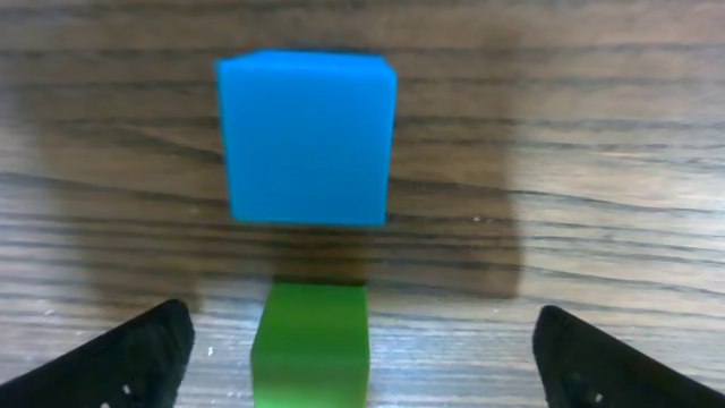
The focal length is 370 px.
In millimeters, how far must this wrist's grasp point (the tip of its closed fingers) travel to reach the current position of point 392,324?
14

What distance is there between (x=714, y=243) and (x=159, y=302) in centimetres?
15.4

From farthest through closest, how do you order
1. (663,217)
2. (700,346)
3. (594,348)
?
(700,346) > (663,217) > (594,348)

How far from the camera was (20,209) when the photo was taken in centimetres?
9.0

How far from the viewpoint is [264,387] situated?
0.262 ft

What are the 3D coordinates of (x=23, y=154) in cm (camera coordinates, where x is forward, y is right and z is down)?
(8.5, -7.8, -1.2)

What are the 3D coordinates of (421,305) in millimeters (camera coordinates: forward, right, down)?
(107, 18, 28)

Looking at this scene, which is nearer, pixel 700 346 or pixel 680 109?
pixel 680 109

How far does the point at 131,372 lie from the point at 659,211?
0.424ft

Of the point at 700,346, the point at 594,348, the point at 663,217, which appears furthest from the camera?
the point at 700,346

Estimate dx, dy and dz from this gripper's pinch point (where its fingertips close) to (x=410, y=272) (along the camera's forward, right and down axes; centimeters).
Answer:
(0.2, 1.3, -1.3)

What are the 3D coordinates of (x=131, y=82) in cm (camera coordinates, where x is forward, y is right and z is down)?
(7.8, -4.9, -2.7)

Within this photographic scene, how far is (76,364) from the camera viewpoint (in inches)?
2.60

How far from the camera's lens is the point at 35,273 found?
0.324 feet

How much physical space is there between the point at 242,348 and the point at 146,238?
0.04m

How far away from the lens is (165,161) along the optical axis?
0.09m

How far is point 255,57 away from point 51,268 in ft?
0.28

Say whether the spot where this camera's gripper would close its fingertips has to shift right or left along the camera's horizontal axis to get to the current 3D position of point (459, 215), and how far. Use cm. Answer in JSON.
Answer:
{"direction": "right", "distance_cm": 2.5}

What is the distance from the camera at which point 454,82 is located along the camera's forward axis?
0.263 ft

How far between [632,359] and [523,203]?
0.04 meters

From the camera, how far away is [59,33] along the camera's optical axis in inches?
2.93

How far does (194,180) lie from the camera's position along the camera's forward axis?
0.290ft

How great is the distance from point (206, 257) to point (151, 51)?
0.05 m

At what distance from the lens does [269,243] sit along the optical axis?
9.6 centimetres

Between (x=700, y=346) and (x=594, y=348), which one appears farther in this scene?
(x=700, y=346)

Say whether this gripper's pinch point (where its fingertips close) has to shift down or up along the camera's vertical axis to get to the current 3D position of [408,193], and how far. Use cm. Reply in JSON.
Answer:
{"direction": "up", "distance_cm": 3.4}

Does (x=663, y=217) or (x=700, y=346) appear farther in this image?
(x=700, y=346)
